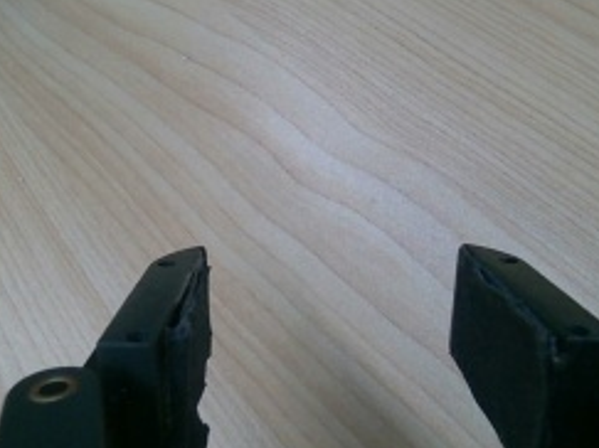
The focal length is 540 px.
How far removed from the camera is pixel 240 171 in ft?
0.574

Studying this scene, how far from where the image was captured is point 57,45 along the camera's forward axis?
0.212 m

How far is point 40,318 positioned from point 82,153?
60 mm

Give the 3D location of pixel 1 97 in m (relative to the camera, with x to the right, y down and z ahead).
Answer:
(-0.113, -0.048, 0.202)

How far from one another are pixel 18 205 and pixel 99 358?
0.131 meters

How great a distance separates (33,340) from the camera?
15.4cm

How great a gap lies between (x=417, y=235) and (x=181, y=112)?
0.093m

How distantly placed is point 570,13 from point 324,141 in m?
0.100

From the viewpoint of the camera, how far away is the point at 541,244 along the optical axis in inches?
6.01

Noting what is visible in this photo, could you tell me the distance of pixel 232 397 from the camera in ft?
0.461

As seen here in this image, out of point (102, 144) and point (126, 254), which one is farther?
point (102, 144)

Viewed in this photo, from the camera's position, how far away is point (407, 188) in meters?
0.165

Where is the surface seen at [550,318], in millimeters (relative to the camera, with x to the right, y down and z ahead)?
(34, 13, 73)

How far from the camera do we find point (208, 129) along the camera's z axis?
18.4 centimetres

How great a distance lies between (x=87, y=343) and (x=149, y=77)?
10.0 centimetres

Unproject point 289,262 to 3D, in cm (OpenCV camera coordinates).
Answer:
(-0.3, 1.1, 15.8)

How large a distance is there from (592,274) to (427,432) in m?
0.063

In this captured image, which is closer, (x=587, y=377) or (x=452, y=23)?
(x=587, y=377)

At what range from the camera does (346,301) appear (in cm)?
15.0

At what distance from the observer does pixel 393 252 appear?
0.156 metres

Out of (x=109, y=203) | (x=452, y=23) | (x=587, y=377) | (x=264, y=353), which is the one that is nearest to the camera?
(x=587, y=377)

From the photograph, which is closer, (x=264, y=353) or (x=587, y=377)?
(x=587, y=377)

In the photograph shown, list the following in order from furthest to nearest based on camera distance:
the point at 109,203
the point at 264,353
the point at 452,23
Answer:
1. the point at 452,23
2. the point at 109,203
3. the point at 264,353
